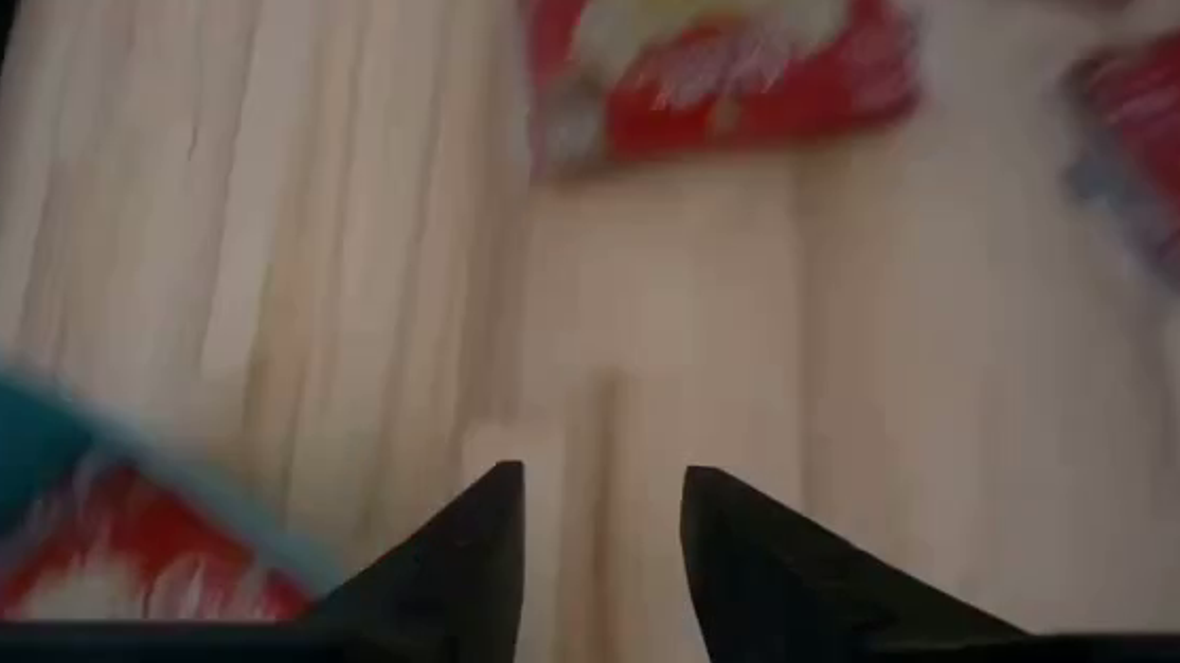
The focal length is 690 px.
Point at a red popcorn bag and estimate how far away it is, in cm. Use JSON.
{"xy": [670, 73], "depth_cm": 29.3}
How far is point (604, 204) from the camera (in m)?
0.297
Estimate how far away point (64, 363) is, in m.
0.299
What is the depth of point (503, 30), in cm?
32.1
